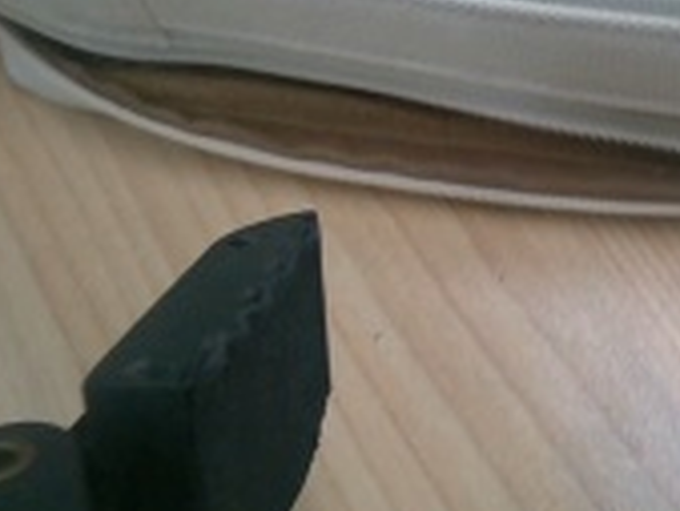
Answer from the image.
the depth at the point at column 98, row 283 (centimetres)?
18.3 centimetres
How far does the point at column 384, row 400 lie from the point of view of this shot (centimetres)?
15.8 centimetres
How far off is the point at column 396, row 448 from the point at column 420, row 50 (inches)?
2.7 inches
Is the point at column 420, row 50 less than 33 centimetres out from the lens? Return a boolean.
True
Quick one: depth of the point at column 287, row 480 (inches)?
3.4 inches
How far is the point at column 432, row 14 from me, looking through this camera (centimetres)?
14.1 centimetres
